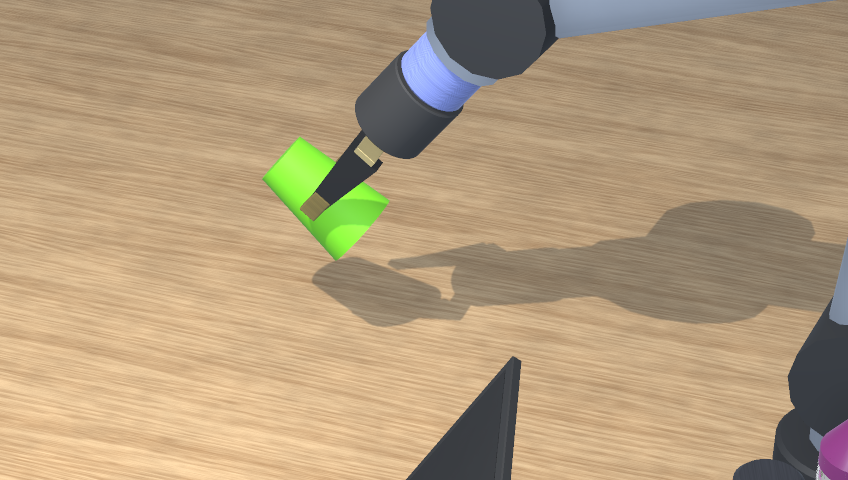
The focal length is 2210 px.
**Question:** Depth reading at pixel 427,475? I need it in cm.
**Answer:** about 165 centimetres

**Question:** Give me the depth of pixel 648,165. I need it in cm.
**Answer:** about 231 centimetres

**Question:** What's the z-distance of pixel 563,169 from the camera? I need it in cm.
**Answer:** about 230 centimetres

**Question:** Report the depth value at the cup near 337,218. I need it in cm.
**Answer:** about 193 centimetres

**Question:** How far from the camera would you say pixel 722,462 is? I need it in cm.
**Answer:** about 185 centimetres

